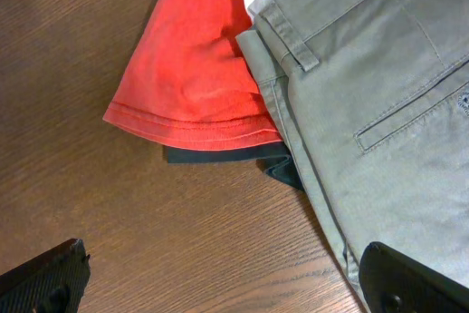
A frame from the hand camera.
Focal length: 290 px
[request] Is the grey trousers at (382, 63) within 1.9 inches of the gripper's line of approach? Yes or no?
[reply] No.
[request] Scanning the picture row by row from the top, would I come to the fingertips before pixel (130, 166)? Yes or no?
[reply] No.
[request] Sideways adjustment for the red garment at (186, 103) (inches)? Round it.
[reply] Left by 1 inch.
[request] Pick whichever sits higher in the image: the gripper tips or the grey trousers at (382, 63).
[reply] In the image, the grey trousers at (382, 63) appears higher than the gripper tips.
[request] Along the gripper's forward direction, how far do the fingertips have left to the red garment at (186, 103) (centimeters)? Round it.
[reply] 14 centimeters.
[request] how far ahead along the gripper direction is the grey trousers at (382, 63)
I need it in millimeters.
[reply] 120 millimeters.
